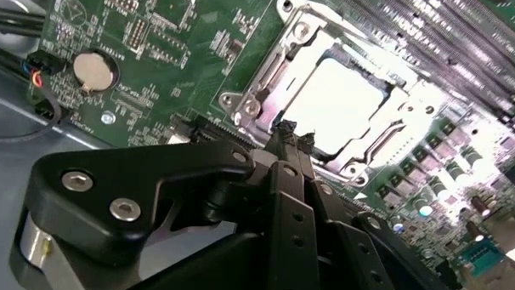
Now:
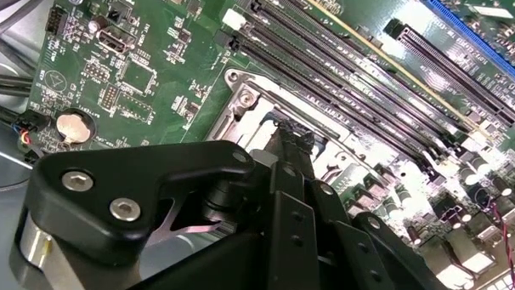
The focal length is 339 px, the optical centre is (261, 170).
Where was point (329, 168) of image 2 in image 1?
[391, 123]
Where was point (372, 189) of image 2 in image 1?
[439, 148]
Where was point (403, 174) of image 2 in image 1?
[474, 132]
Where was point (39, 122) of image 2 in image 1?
[53, 63]
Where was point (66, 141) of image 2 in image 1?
[84, 88]
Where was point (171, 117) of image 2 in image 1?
[208, 59]
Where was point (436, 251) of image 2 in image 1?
[504, 225]
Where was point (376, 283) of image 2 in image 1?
on the gripper
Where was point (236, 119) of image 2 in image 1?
[288, 59]
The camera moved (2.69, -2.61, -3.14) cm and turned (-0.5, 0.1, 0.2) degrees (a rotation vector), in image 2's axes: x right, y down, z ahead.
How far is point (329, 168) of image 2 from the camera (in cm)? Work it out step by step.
Match in image 1: (391, 123)
Lens distortion: small
Corrected for the turn = (391, 123) rotated by (0.5, -0.1, -0.2) degrees = (390, 120)
Parallax in x = 390 - 329 = 61 px
Pixels from centre = 390 - 261 = 129 px
Depth = (focal length × move right - pixels from centre × move ahead) / parallax = (339 × 2.69 - 129 × (-3.14)) / 61 = (911.91 - (-405.06)) / 61 = 1316.97 / 61 = 21.6 cm
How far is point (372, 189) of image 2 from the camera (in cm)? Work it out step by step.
Match in image 1: (439, 148)
Lens distortion: small
Corrected for the turn = (439, 148) rotated by (0.5, -0.1, -0.2) degrees = (438, 144)
Parallax in x = 438 - 372 = 66 px
Pixels from centre = 438 - 261 = 177 px
Depth = (focal length × move right - pixels from centre × move ahead) / parallax = (339 × 2.69 - 177 × (-3.14)) / 66 = (911.91 - (-555.78)) / 66 = 1467.69 / 66 = 22.2 cm
